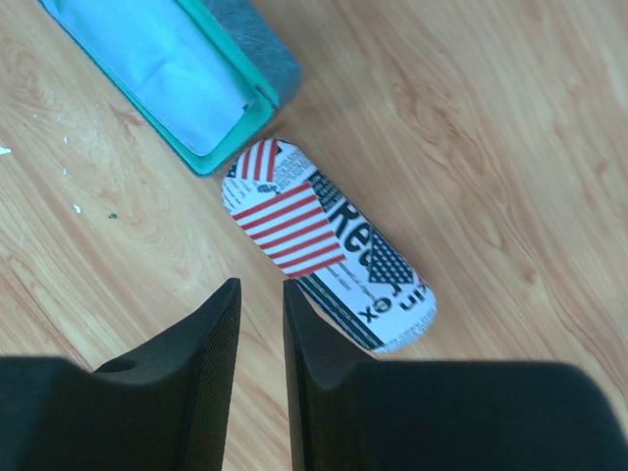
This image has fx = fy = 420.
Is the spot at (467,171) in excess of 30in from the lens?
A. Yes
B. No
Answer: B
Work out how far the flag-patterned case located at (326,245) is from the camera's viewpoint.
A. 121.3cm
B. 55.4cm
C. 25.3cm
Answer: C
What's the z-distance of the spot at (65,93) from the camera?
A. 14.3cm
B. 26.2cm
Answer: B
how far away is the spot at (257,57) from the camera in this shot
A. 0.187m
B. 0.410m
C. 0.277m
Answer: A
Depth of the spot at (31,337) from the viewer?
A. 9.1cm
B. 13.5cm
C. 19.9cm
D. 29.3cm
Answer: D
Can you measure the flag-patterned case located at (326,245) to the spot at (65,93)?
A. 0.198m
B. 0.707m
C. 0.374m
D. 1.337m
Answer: A
